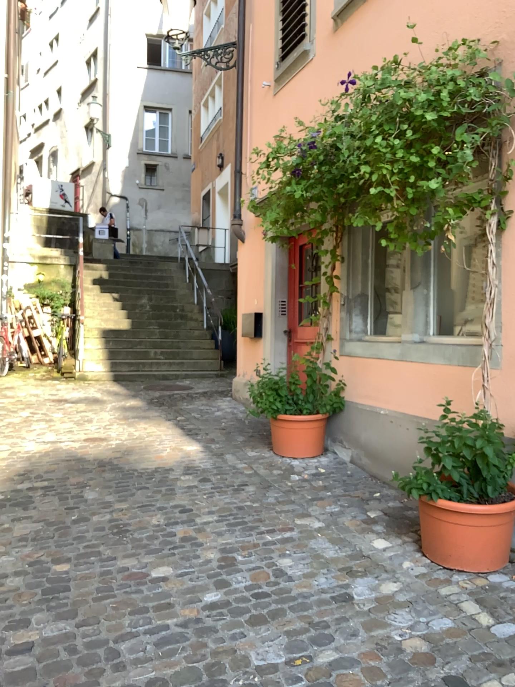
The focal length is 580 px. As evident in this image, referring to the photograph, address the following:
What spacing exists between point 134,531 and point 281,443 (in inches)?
67.2

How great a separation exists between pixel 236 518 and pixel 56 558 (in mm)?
1023

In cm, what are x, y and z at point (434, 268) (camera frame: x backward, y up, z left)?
(-402, 51, -123)

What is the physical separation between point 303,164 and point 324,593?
304cm

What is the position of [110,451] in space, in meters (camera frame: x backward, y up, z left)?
(-4.66, -0.89, 1.20)

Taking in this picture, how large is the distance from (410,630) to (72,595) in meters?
1.44

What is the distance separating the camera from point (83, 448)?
472cm

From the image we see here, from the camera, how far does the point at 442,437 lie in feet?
9.13

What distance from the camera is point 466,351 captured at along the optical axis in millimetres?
3453

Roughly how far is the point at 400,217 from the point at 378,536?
1896 mm

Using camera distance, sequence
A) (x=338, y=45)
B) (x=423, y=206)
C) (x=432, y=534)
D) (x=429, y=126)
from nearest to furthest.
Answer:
(x=432, y=534) → (x=429, y=126) → (x=423, y=206) → (x=338, y=45)

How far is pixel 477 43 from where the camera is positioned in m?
3.22

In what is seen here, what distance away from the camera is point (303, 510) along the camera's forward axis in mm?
3543

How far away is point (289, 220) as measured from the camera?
4598 millimetres

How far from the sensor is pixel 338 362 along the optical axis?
487cm

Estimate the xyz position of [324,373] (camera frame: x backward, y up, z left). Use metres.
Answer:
(-4.63, -0.25, -0.53)

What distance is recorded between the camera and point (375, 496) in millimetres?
3781

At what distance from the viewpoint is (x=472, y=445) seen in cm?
271

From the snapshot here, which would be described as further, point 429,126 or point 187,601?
point 429,126

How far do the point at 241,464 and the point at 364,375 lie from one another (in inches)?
46.2

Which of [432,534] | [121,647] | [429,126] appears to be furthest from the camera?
[429,126]

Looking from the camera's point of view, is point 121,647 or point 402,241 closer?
point 121,647

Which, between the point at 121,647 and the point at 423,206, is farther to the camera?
the point at 423,206
